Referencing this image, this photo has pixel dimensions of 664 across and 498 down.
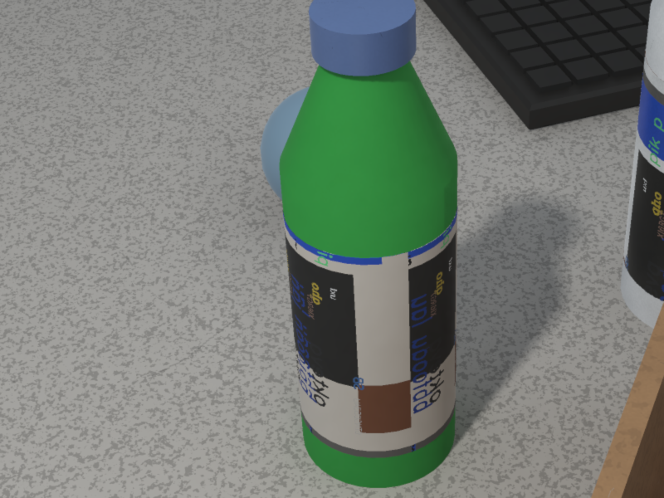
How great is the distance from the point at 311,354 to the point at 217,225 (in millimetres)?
160

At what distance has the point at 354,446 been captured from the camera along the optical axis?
44.6 centimetres

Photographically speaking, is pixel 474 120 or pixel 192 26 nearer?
pixel 474 120

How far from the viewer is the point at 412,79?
0.384 metres

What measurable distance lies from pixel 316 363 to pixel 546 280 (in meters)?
0.144

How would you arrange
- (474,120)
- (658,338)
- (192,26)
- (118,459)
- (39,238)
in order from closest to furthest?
(658,338) → (118,459) → (39,238) → (474,120) → (192,26)

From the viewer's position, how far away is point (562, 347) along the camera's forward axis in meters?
0.508

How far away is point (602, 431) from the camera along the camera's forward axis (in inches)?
18.61

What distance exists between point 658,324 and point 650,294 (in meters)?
0.174

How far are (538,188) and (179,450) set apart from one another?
0.209 meters

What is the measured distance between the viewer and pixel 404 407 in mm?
435

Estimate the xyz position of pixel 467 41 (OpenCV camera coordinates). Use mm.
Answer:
(69, -105, 676)

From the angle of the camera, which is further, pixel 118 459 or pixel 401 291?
pixel 118 459

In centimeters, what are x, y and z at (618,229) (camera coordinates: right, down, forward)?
(12.1, -0.8, 56.4)

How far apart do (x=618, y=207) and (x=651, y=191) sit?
0.305ft

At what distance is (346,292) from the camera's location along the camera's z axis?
1.328 feet

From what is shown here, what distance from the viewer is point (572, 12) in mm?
679

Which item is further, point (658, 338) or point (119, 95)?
point (119, 95)

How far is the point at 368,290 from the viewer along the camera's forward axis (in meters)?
0.403

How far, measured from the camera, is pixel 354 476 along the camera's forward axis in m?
0.456

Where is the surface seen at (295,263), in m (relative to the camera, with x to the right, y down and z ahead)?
(-0.011, 0.004, 0.415)

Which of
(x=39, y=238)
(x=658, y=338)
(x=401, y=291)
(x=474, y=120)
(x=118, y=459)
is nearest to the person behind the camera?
(x=658, y=338)

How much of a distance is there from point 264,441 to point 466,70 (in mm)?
267
